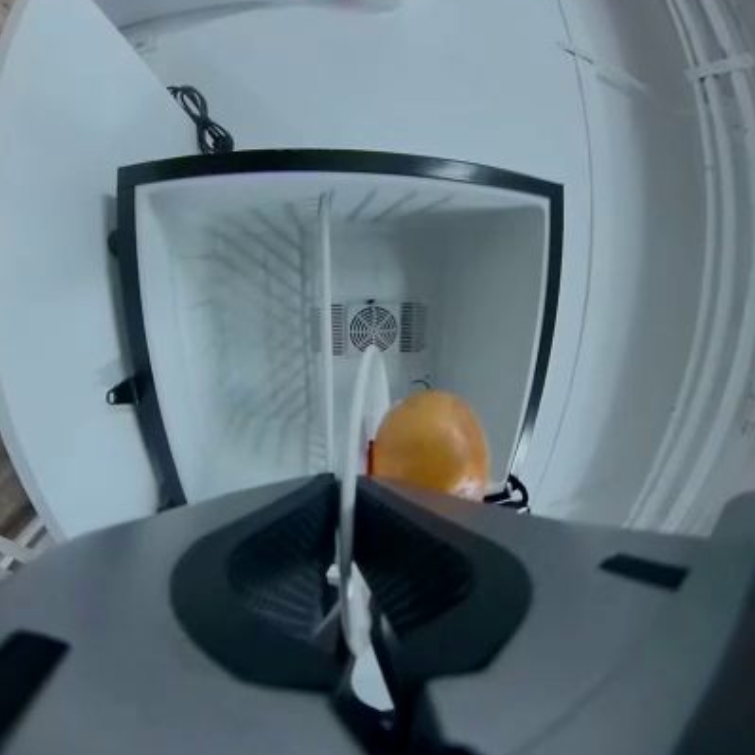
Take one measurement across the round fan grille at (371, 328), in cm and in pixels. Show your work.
Real size ≈ 8.5 cm
Edge pixels: (349, 328), (398, 328)
Apparent size = 398 - 349 = 49 px
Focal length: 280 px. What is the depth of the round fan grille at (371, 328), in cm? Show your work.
Distance from the camera = focal length · real size / apparent size = 280 · 8.5 / 49 = 48.6 cm
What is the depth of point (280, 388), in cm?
48.6
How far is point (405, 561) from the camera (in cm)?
7.4
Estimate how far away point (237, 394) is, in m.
0.47
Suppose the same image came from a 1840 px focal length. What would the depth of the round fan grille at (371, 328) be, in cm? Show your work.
Distance from the camera = focal length · real size / apparent size = 1840 · 8.5 / 49 = 319.2 cm
